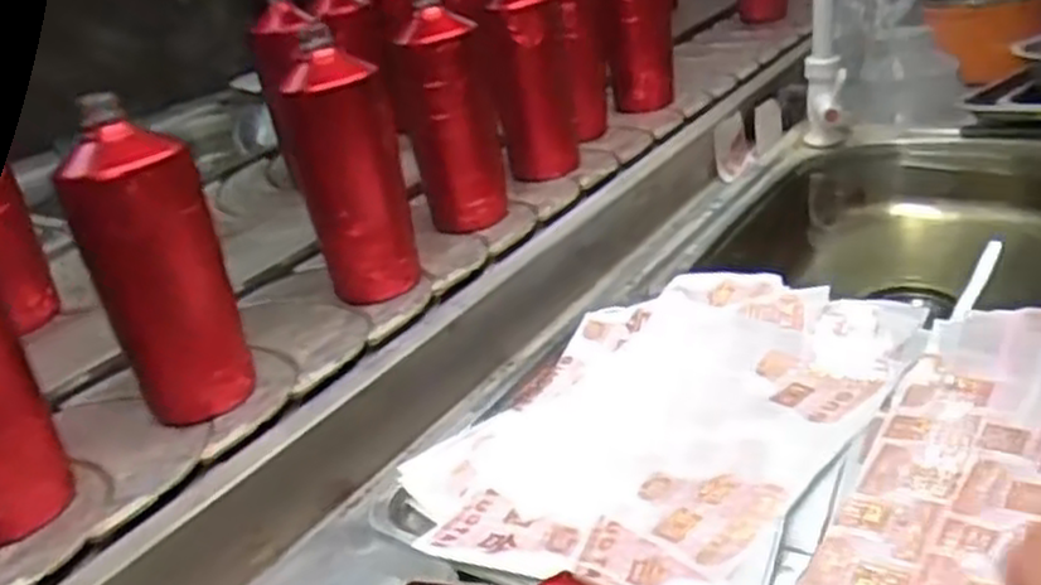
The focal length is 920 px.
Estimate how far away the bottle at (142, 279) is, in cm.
61.4
